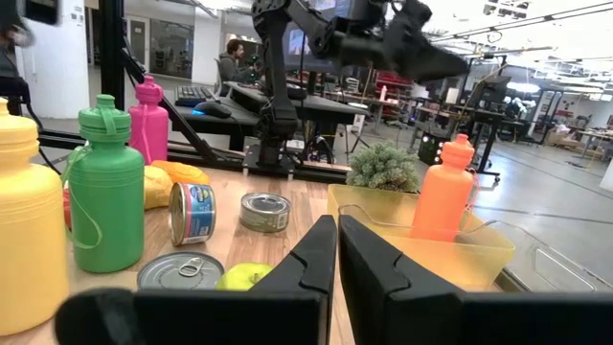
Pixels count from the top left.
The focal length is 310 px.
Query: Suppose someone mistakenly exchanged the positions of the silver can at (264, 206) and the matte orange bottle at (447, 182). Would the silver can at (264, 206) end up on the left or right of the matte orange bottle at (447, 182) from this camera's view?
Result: Right.
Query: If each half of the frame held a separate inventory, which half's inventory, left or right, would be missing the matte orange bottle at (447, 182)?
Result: Left.
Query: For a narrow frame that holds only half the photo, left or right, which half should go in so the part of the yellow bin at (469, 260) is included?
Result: Right.
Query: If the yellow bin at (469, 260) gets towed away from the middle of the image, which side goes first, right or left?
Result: Right.
